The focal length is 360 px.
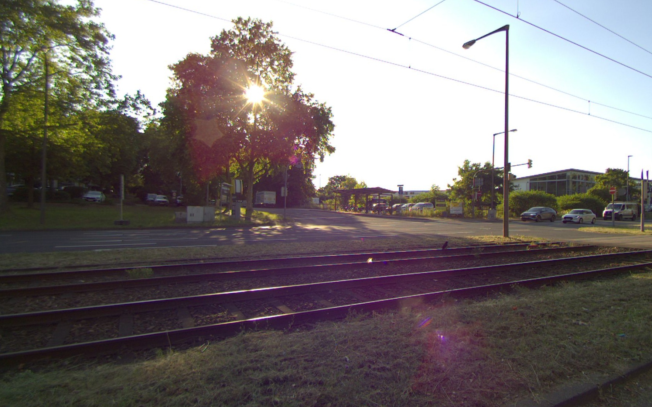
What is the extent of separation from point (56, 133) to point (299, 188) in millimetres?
51366

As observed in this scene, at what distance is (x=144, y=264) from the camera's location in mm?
7582

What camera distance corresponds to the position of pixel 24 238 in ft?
48.5

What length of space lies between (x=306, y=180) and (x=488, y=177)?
43.4 metres

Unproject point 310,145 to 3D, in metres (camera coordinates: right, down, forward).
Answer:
(-1.78, -6.49, 42.81)

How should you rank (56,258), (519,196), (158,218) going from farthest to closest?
(519,196)
(158,218)
(56,258)

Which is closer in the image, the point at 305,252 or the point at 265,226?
the point at 305,252

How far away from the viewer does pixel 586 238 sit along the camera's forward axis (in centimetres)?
1587

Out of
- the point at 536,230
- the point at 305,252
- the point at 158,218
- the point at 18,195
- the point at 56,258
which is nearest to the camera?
the point at 56,258

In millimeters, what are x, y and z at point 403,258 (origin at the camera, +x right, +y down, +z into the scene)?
(2128, 1445, 9968)

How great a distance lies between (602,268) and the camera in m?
8.54

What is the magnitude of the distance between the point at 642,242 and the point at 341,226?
614 inches

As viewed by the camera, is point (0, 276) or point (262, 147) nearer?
point (0, 276)

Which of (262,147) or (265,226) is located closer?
(265,226)

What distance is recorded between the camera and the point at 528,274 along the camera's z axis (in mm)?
8326

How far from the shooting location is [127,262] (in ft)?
28.7

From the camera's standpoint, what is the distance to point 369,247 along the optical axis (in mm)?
12155

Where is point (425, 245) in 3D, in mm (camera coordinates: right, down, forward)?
(3635, 1479, 13230)

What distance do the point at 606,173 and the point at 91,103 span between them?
261ft

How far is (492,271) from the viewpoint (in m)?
8.60

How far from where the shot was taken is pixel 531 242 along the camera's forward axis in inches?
574

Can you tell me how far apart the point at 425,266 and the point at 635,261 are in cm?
582

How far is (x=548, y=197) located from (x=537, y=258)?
161 feet
